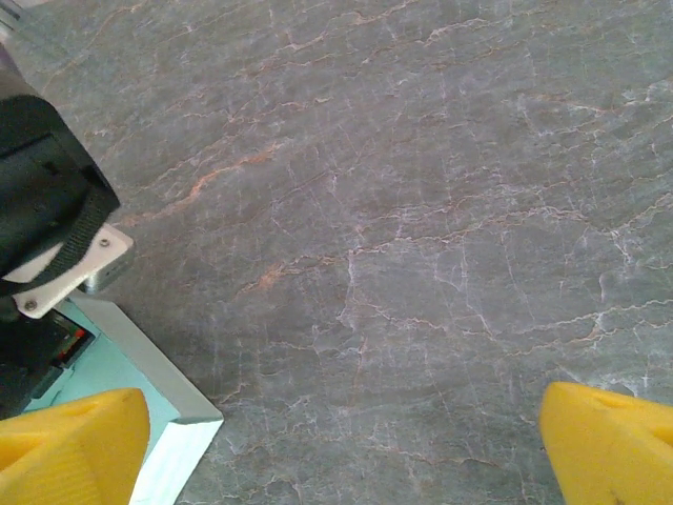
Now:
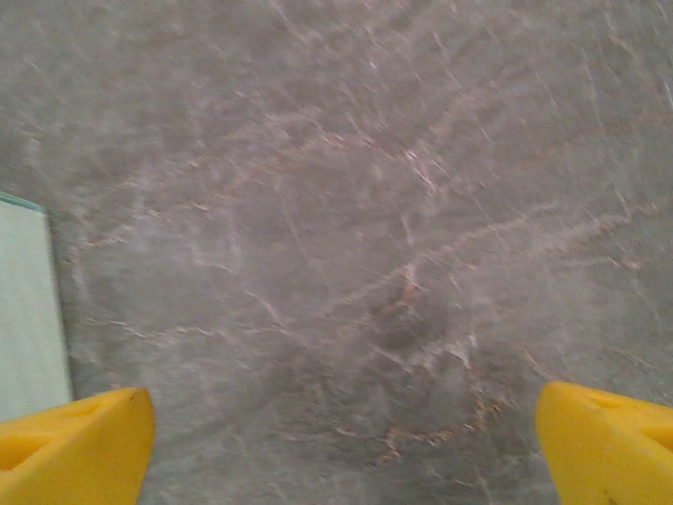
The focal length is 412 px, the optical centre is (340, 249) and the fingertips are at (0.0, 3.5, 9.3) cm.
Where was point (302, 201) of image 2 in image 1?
[520, 251]
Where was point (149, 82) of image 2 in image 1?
[419, 150]
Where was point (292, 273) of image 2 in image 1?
[504, 299]
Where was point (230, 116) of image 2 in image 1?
[475, 182]
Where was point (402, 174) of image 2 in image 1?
[604, 245]
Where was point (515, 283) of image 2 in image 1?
out of view
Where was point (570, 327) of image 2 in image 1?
out of view
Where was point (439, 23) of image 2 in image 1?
[657, 137]
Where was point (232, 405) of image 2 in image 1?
[444, 379]
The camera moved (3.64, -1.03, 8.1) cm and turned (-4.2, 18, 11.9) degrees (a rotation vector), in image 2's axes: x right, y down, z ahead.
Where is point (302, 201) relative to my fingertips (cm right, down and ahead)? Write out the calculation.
In image 1: (520, 251)
Lens distortion: small
Without the rotation = (520, 251) rotated by (4.2, -18, -11.9) degrees = (376, 200)
Parallax in x = 376 − 302 = 74 px
Pixels from centre = 376 − 340 = 36 px
Depth = (focal length × move right − pixels from centre × move ahead) ÷ parallax = (412 × 3.64 − 36 × 8.1) ÷ 74 = (1499.68 − 291.6) ÷ 74 = 1208.08 ÷ 74 = 16.3 cm
Right of the camera = (x − centre x) × depth ÷ focal length = (302 − 340) × 16.3 ÷ 412 = -1.5 cm
Down from the camera = (y − centre y) × depth ÷ focal length = (201 − 249) × 16.3 ÷ 412 = -1.9 cm
Offset = (right, down, depth) − fingertips = (-1.5, -1.9, 16.3) − (0.0, 3.5, 9.3) = (-1.5, -5.4, 7.0) cm
Would the fingertips close on that exact spot? no
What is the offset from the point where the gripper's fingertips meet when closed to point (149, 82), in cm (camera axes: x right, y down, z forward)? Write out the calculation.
In image 1: (419, 150)
Lens distortion: small
Without the rotation = (419, 150) rotated by (4.2, -18, -11.9) degrees = (264, 117)
Parallax in x = 264 − 149 = 115 px
Pixels from centre = 264 − 340 = -76 px
Depth = (focal length × move right − pixels from centre × move ahead) ÷ parallax = (412 × 3.64 − (-76) × 8.1) ÷ 115 = (1499.68 − (-615.6)) ÷ 115 = 2115.28 ÷ 115 = 18.4 cm
Right of the camera = (x − centre x) × depth ÷ focal length = (149 − 340) × 18.4 ÷ 412 = -8.5 cm
Down from the camera = (y − centre y) × depth ÷ focal length = (82 − 249) × 18.4 ÷ 412 = -7.5 cm
Offset = (right, down, depth) − fingertips = (-8.5, -7.5, 18.4) − (0.0, 3.5, 9.3) = (-8.5, -11.0, 9.1) cm
Would the fingertips close on that exact spot? no
